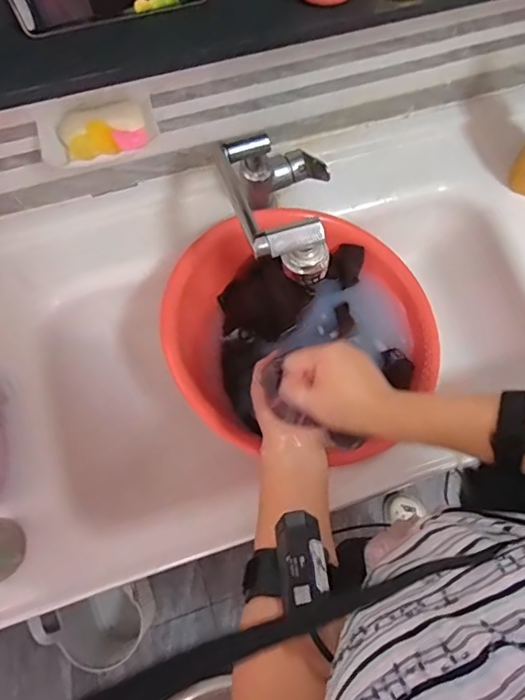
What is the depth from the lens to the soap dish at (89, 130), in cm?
59.1
